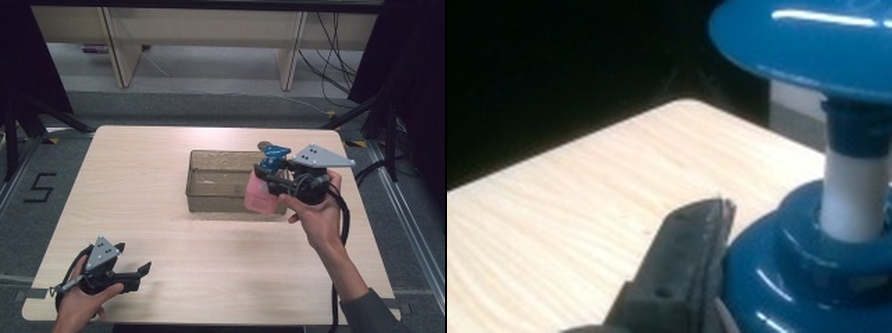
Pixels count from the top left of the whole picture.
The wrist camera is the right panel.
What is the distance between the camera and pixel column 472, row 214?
22.0 in
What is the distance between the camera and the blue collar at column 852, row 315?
2.4 in
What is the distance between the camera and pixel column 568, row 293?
17.9 in
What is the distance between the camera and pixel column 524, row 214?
21.7 in
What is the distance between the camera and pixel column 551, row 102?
53.3 in
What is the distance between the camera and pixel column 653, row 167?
23.6 in
